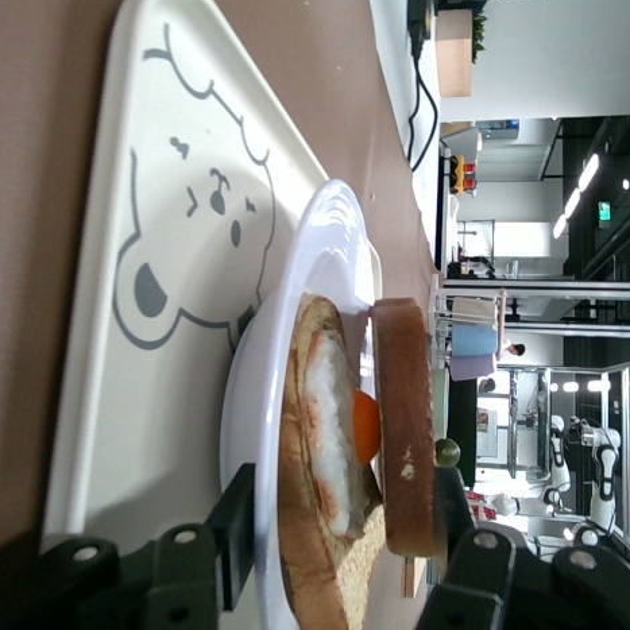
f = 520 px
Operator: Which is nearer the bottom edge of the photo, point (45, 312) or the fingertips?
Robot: the fingertips
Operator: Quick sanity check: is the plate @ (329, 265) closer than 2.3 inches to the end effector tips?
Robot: no
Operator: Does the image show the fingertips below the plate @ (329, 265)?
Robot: yes
